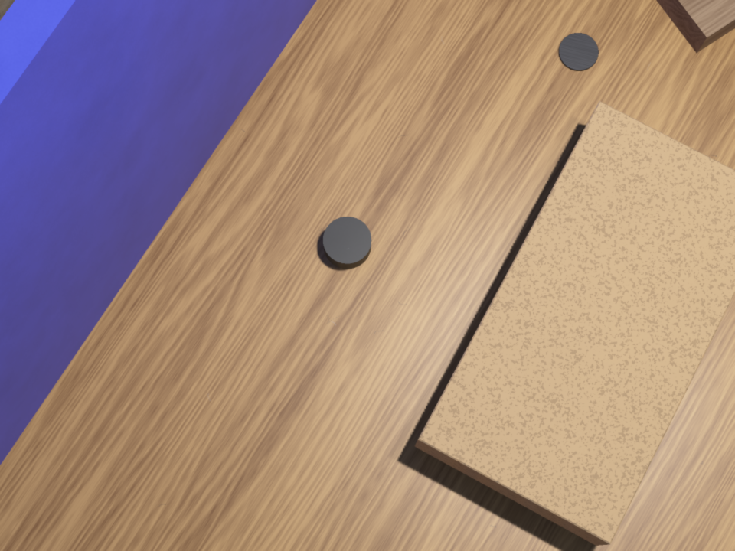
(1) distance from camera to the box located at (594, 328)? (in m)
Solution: 0.777 m
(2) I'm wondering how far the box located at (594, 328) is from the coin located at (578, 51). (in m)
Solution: 0.192 m
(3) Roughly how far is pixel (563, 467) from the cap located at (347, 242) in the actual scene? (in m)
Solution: 0.187 m
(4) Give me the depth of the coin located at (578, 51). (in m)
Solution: 0.860 m
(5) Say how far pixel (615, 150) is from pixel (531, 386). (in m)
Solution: 0.150 m
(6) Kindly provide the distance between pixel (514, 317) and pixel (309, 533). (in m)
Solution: 0.176 m
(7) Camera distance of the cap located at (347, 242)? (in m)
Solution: 0.818 m
